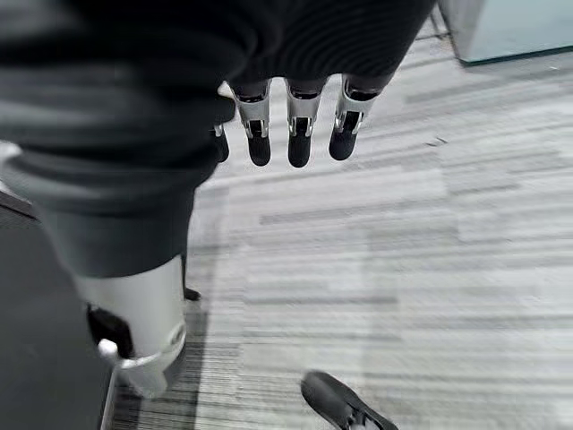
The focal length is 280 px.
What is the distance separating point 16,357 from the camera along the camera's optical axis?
0.292m

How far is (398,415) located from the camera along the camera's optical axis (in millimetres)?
495

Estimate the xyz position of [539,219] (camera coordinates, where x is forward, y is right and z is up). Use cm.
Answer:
(54.1, 51.4, 1.8)

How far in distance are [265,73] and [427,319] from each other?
57.9cm

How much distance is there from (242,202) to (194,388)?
45.3cm

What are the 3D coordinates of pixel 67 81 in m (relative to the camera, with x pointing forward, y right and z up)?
(0.048, -0.035, 0.025)

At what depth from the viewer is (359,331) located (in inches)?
22.03

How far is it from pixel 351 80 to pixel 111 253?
91 mm

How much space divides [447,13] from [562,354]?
80.5 cm

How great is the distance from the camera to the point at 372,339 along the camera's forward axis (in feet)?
1.793

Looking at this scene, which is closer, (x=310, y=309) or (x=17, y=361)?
(x=17, y=361)

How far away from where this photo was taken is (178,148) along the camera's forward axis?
6.5 centimetres

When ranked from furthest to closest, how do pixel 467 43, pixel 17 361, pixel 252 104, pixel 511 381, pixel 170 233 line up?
pixel 467 43 → pixel 511 381 → pixel 17 361 → pixel 252 104 → pixel 170 233

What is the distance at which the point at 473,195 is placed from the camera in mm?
593

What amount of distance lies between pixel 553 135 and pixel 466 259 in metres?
0.340

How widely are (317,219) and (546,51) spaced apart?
2.255ft

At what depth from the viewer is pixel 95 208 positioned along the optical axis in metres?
0.061

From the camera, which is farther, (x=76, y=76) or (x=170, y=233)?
(x=170, y=233)

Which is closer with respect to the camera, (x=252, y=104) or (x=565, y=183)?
(x=252, y=104)

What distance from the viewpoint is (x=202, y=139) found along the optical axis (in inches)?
2.72

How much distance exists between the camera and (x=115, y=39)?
48 mm

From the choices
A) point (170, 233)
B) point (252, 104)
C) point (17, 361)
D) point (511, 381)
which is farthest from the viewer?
point (511, 381)

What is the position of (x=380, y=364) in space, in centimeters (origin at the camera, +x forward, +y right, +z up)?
(52.9, 20.2, -25.4)
